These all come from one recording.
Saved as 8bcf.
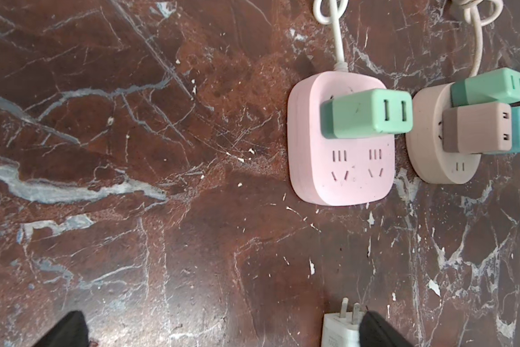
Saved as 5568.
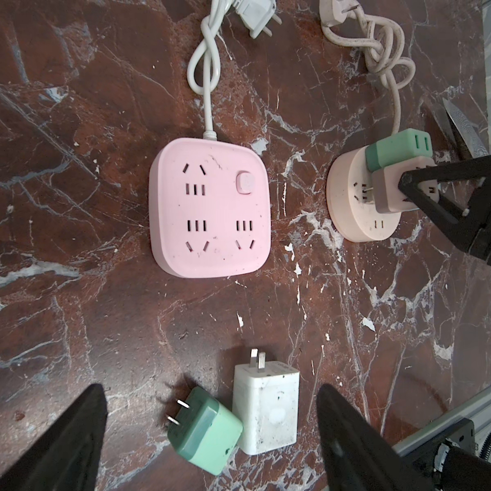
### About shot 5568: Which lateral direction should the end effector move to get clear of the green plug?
left

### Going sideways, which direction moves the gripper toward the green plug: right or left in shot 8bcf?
right

